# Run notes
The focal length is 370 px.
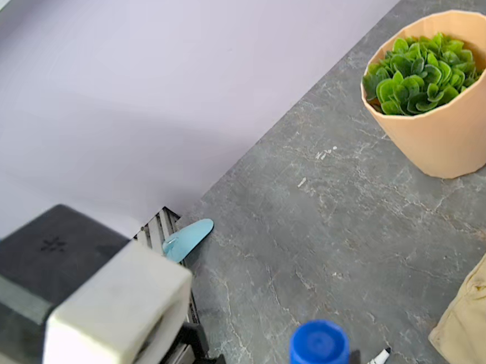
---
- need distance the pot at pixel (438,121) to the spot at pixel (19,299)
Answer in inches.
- 12.5 inches
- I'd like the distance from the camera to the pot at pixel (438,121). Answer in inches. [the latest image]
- 12.1 inches
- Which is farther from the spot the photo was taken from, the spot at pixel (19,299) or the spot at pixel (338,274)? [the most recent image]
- The spot at pixel (338,274)
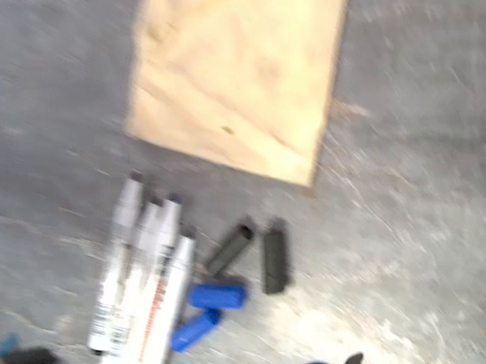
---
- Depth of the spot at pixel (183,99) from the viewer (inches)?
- 9.9 inches
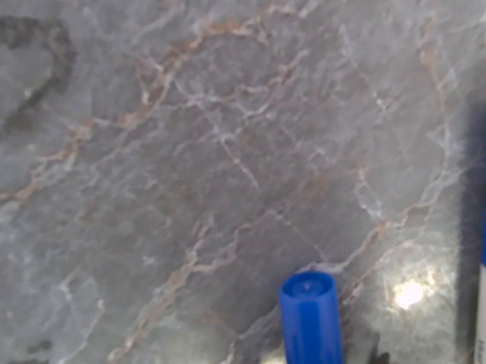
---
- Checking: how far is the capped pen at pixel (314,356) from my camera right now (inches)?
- 3.1 inches
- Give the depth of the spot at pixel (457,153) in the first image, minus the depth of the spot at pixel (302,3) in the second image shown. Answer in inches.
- 5.2 inches
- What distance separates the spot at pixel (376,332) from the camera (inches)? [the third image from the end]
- 14.2 inches
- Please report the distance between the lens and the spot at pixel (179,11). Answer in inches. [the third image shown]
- 3.0 inches
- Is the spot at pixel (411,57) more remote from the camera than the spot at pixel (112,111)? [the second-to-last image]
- No
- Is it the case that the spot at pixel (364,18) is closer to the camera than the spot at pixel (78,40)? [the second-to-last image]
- Yes
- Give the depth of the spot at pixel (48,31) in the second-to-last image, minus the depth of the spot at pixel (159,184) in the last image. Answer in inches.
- 9.3 inches
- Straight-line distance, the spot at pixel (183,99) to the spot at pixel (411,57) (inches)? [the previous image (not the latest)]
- 5.6 inches
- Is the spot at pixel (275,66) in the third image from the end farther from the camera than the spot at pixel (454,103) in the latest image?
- Yes
